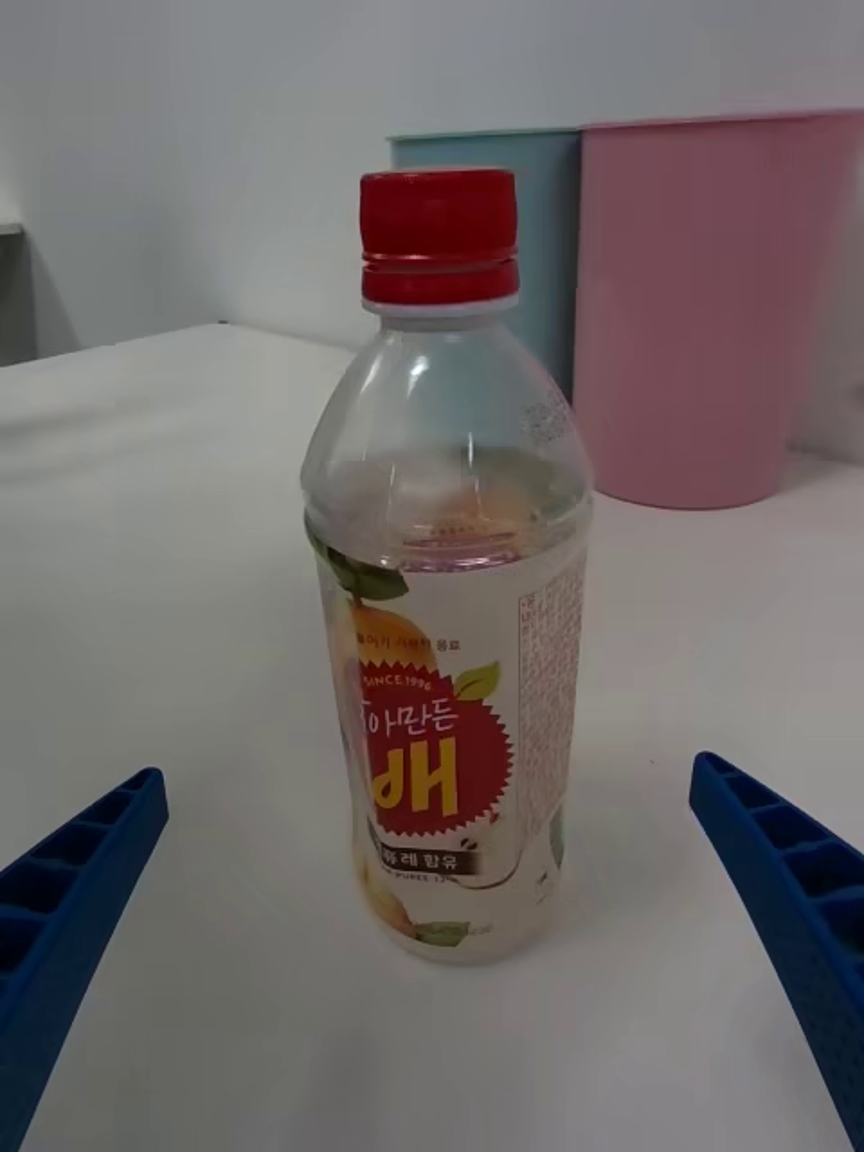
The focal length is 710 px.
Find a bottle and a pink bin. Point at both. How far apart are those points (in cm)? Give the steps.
Bottle: pixel (449, 510), depth ≈ 14.1 cm
Pink bin: pixel (697, 297), depth ≈ 40.4 cm
Gap across the image ≈ 21.3 cm
Depth gap = 40.4 - 14.1 = 26.3 cm
Distance = sqrt(gap across the image^2 + depth gap^2) = sqrt(21.3^2 + 26.3^2) = 33.8 cm
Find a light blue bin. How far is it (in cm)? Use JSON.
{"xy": [548, 173], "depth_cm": 46.6}
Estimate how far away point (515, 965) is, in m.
0.212
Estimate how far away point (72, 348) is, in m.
1.486
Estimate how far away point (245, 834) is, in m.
0.259
